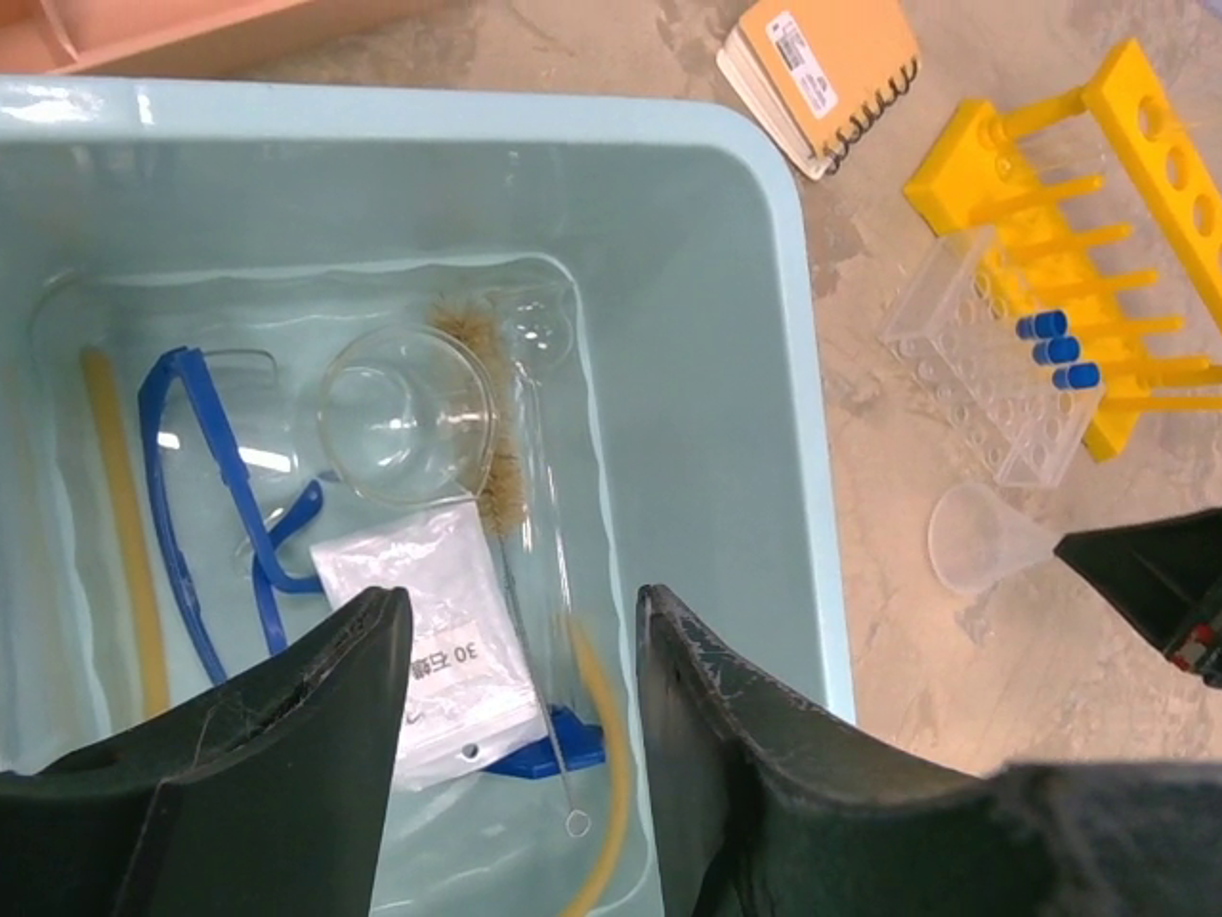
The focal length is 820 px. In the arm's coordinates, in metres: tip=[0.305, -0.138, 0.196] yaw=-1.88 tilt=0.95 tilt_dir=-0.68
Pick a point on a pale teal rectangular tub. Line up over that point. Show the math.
Pale teal rectangular tub: pixel (14, 186)
Going straight down, the gripper lands at: (341, 550)
Gap right in the picture ≈ -0.086 m
Gap up in the picture ≈ 0.081 m
Picture right, in the arm's axes = (cos(yaw), sin(yaw)) = (cos(-1.88), sin(-1.88)) = (-0.304, -0.953)
Picture up, in the arm's axes = (-sin(yaw), cos(yaw)) = (0.953, -0.304)
Move = gap right * picture right + gap up * picture up = -0.086 * (-0.304, -0.953) + 0.081 * (0.953, -0.304) = (0.103, 0.057) m
Target = tip + move = (0.305, -0.138) + (0.103, 0.057) = (0.408, -0.081) m
Length of the move = sqrt(0.103^2 + 0.057^2) = 0.118 m
Lined up before moving (within 0.02 m)? 0.118 >= 0.02, so no
